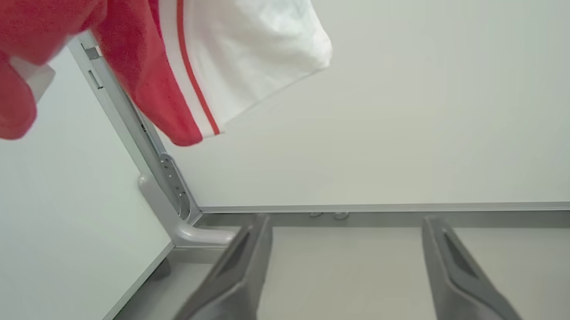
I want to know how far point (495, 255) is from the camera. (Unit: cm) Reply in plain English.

It's roughly 69.2 cm from the lens.

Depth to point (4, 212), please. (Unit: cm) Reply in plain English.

Around 61.9 cm.

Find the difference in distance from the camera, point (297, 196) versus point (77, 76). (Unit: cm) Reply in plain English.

About 13.4 cm further away.

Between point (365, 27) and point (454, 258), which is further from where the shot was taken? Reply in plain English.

Point (365, 27) is further.

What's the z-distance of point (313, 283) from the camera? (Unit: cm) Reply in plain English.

Around 78.0 cm.

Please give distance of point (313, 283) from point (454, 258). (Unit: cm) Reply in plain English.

About 73.4 cm apart.

